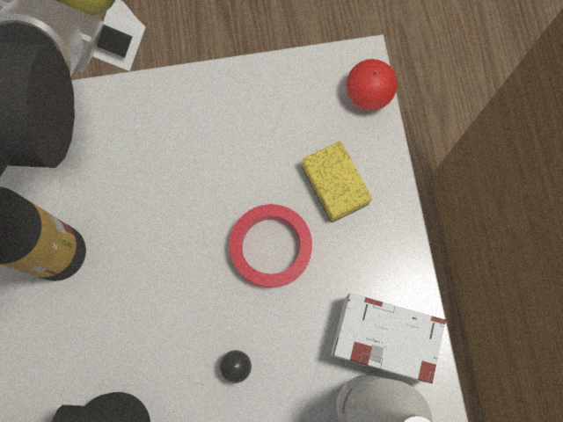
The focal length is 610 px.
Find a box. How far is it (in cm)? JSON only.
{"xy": [389, 338], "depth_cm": 71.4}
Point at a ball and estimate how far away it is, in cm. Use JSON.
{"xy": [235, 367], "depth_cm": 72.8}
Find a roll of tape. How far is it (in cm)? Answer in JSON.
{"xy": [264, 215], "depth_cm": 78.8}
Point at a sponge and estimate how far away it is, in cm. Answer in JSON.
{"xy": [336, 181], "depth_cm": 79.0}
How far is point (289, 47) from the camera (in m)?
1.84
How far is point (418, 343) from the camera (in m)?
0.71
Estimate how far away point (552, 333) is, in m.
1.11
